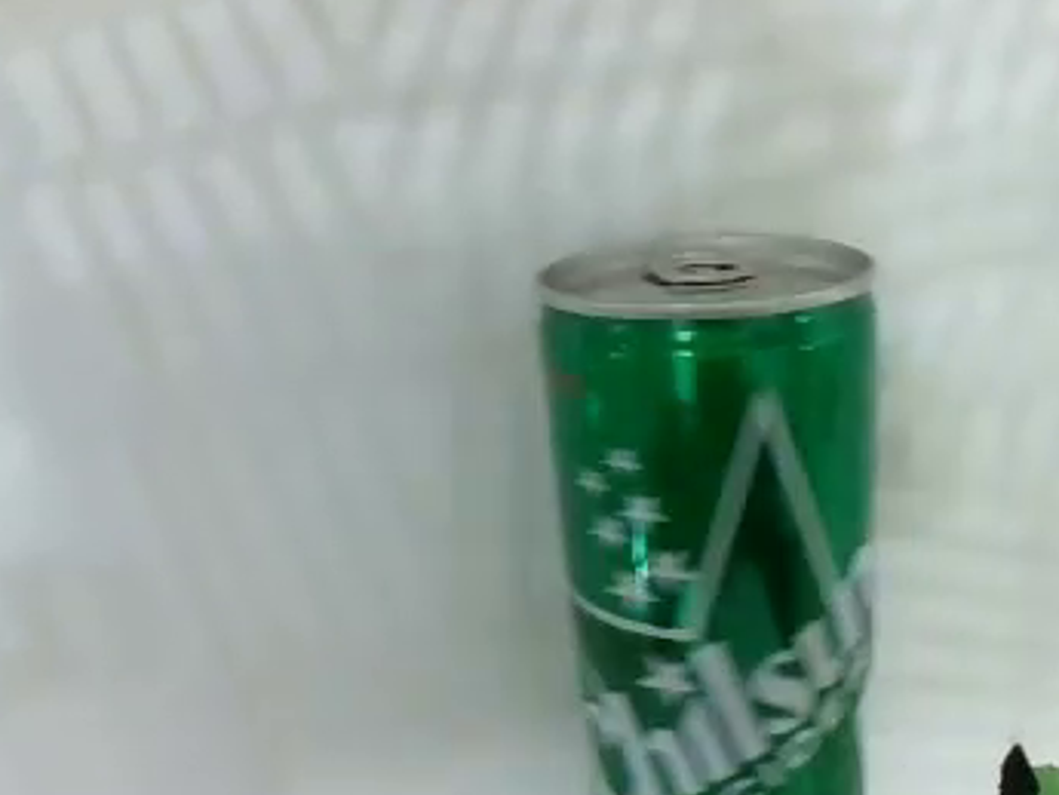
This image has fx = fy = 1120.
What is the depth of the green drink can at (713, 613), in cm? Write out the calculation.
True size ≈ 5.0 cm
Edge pixels: (572, 613), (873, 613)
Apparent size = 873 - 572 = 301 px
Distance from the camera = focal length × true size / apparent size = 1120 × 5.0 / 301 = 18.6 cm
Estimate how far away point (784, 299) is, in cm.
15.6
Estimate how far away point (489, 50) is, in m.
0.171
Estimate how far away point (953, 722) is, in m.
0.239
